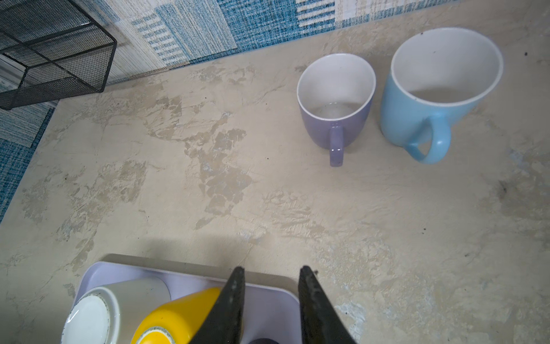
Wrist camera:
### which way does the light blue mug at (447, 65) need to move to get to the lilac mug at (337, 84)? left or right?
left

### Which vertical image direction gets the gripper out of the way of the lilac mug at (337, 84)?
down

### Is 8.4 centimetres forward too far, in the sense that the gripper's fingertips would go past the light blue mug at (447, 65)? Reply YES or NO.
NO

